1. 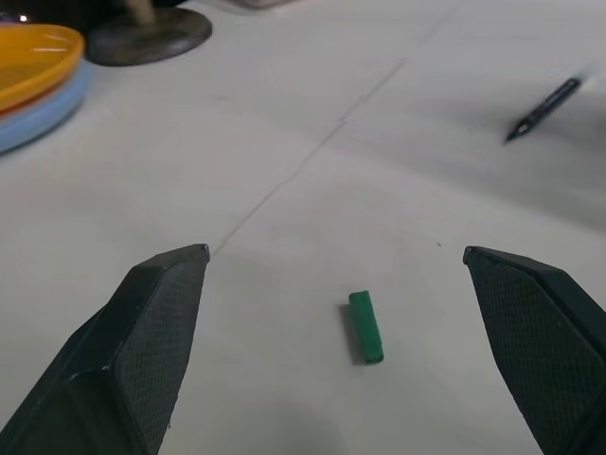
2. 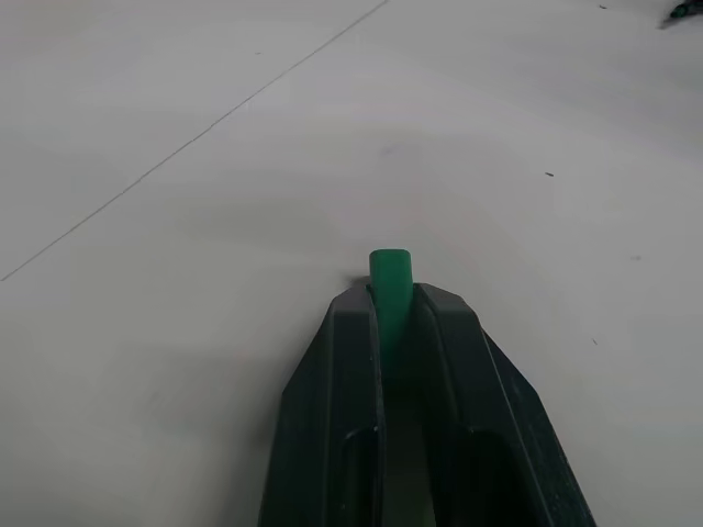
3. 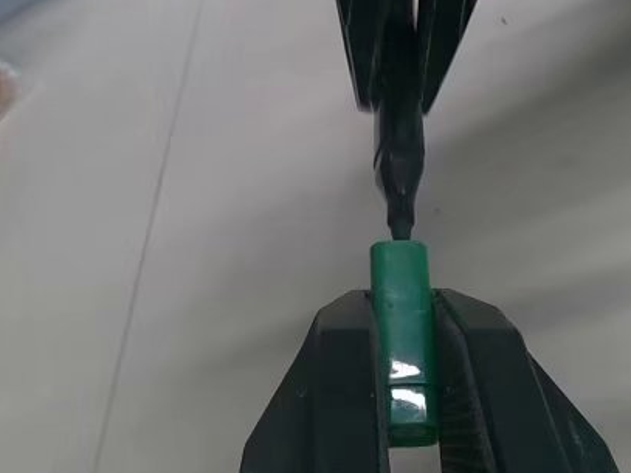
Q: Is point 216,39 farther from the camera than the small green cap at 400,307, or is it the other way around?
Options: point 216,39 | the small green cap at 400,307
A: point 216,39
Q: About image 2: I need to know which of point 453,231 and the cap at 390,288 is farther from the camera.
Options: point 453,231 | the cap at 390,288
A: point 453,231
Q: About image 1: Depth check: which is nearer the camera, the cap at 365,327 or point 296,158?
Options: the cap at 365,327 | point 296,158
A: the cap at 365,327
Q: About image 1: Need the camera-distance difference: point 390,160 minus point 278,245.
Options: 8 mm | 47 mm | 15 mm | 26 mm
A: 47 mm
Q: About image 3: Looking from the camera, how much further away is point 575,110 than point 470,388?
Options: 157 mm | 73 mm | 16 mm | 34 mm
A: 157 mm
